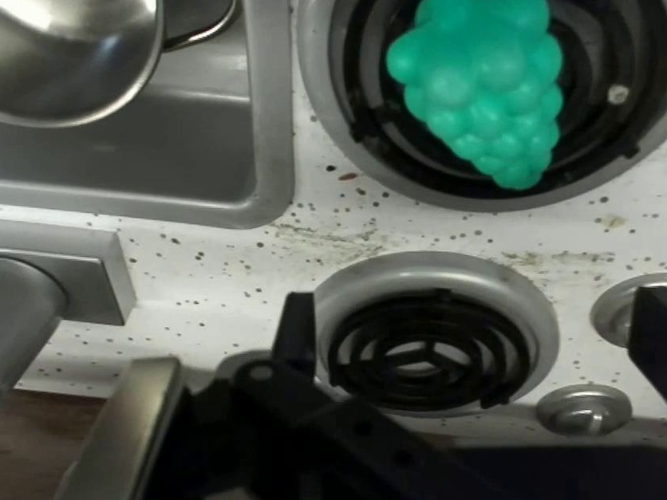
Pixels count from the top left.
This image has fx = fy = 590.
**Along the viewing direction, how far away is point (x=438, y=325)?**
~28.5 centimeters

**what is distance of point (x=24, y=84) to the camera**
~24.5 centimeters

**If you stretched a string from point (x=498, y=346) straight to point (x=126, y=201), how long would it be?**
~19.0 centimeters

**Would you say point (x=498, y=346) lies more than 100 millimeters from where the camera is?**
yes

